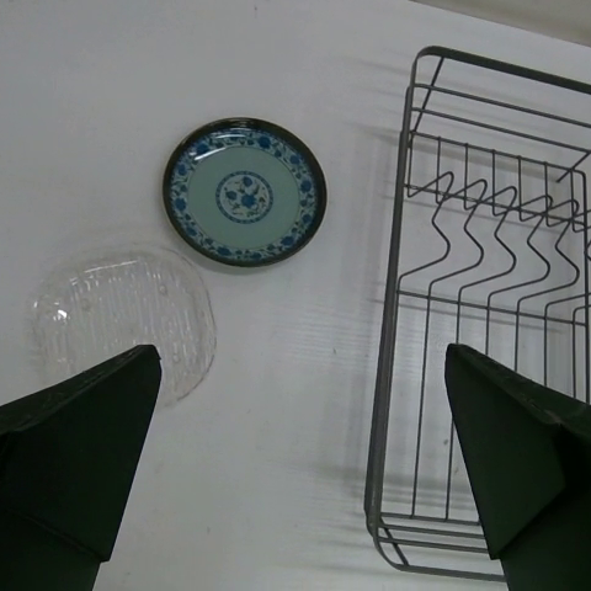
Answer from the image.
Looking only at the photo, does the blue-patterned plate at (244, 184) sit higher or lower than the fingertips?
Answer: higher
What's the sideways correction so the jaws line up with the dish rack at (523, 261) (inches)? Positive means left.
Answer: -8.7
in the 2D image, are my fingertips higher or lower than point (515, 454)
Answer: higher
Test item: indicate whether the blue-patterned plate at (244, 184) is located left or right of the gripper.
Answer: left
